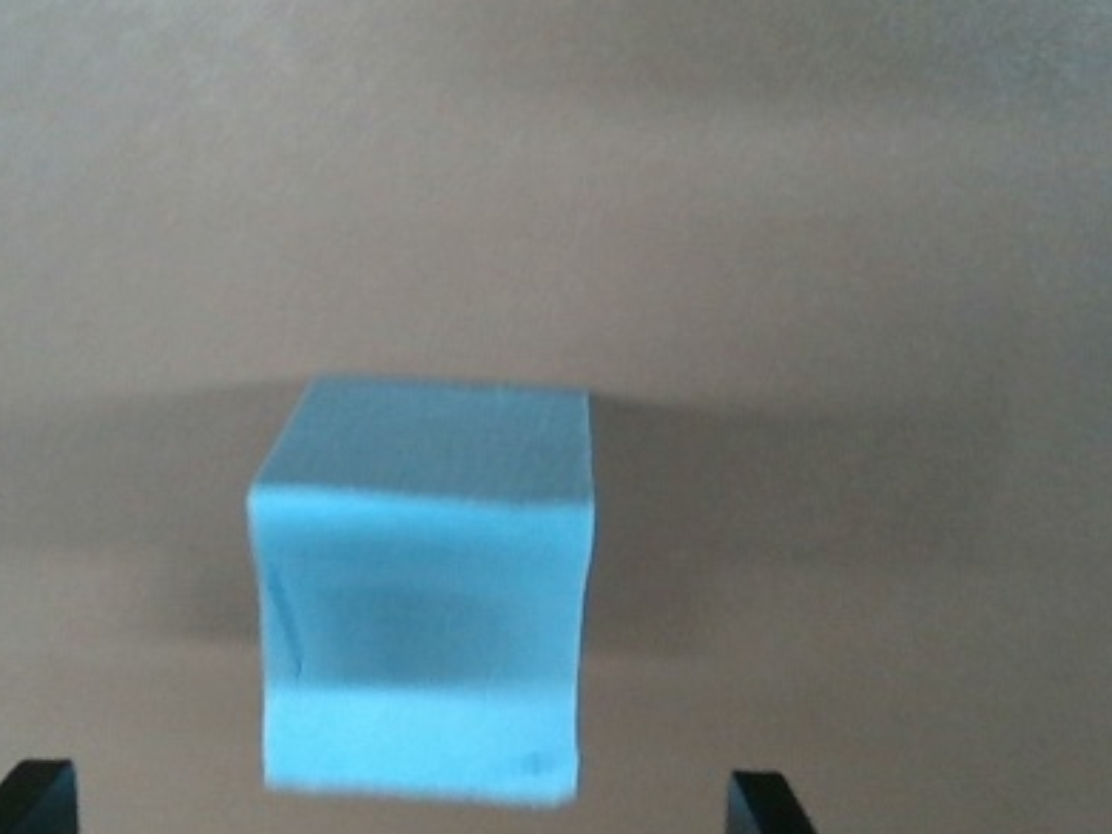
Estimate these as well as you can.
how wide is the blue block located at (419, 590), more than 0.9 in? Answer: Yes
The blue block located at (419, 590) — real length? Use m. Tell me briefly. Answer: The object referred to as the blue block located at (419, 590) is roughly 0.08 m long.
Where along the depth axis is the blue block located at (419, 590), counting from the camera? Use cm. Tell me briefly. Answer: The z-distance from the camera to the blue block located at (419, 590) is 18 cm.
